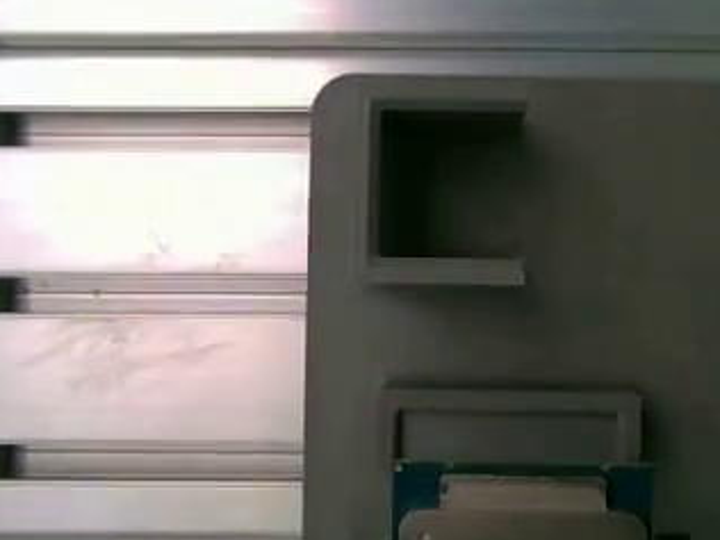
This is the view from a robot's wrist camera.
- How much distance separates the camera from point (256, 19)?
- 21.9 cm
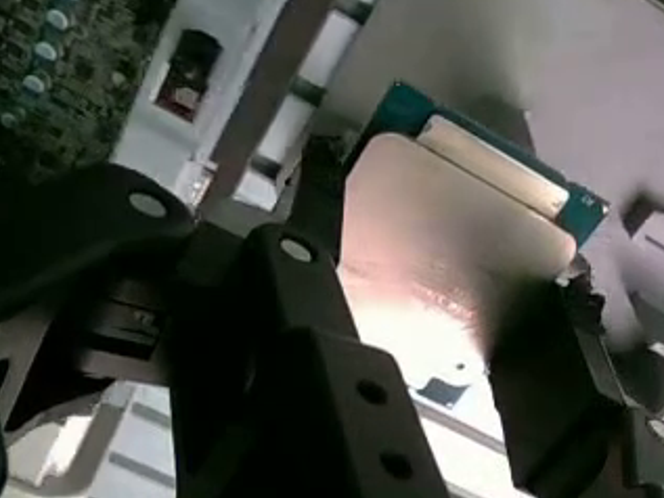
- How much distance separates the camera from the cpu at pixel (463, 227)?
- 14.4 cm
